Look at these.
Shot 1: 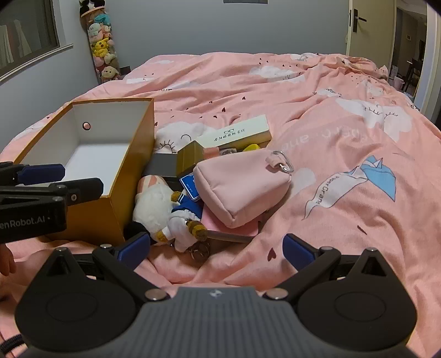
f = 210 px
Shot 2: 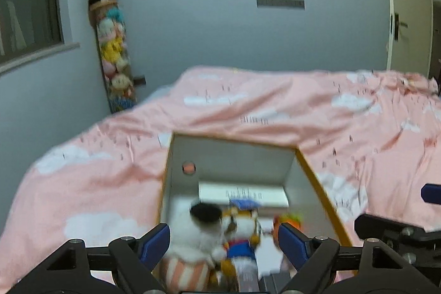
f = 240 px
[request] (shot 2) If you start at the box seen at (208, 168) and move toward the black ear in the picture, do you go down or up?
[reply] Down.
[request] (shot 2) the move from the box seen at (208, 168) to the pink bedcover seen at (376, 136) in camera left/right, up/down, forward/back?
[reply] Right by 470 millimetres, up by 98 millimetres and forward by 166 millimetres.
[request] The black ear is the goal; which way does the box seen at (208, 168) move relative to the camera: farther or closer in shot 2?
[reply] Closer.
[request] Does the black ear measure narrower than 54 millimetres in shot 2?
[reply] Yes.
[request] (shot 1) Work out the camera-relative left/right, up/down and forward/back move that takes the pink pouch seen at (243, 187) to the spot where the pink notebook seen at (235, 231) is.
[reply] Left by 7 millimetres, down by 52 millimetres and forward by 9 millimetres.
